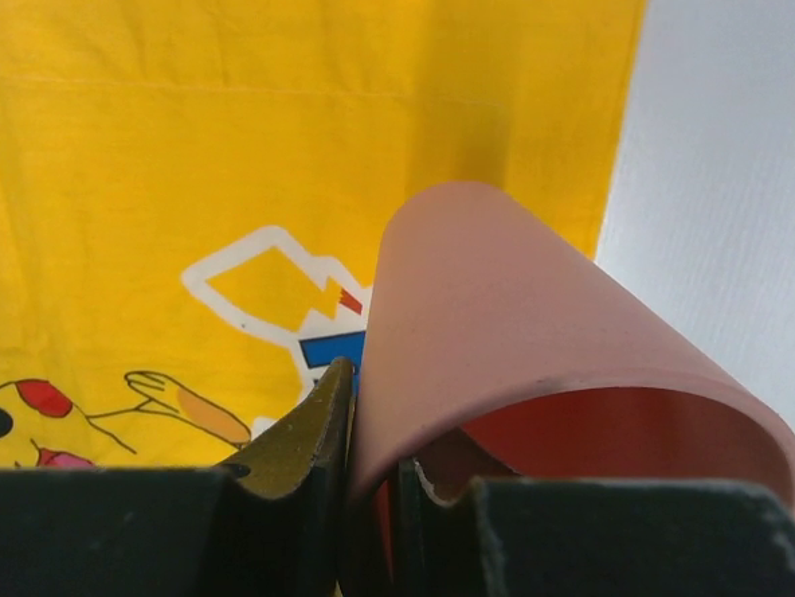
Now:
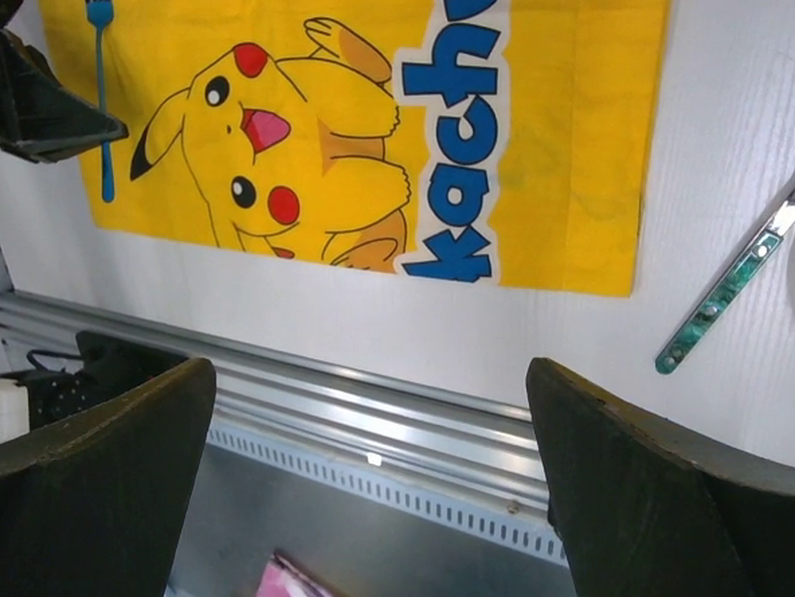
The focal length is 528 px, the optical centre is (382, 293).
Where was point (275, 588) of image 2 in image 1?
out of view
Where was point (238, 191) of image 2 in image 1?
hidden
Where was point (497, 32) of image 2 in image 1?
hidden
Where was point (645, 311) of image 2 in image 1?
out of view
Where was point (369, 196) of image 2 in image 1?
hidden
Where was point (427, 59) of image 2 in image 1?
hidden
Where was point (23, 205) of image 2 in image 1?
out of view
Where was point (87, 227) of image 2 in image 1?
out of view
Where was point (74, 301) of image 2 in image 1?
out of view
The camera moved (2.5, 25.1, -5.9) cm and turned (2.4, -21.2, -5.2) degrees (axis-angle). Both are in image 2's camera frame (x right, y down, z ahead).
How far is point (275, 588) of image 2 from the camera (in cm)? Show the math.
Same point in image 1: out of view, so can't triangulate
Depth: about 69.6 cm
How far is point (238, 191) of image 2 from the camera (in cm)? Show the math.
Same point in image 1: hidden, so can't triangulate
Depth: about 47.9 cm
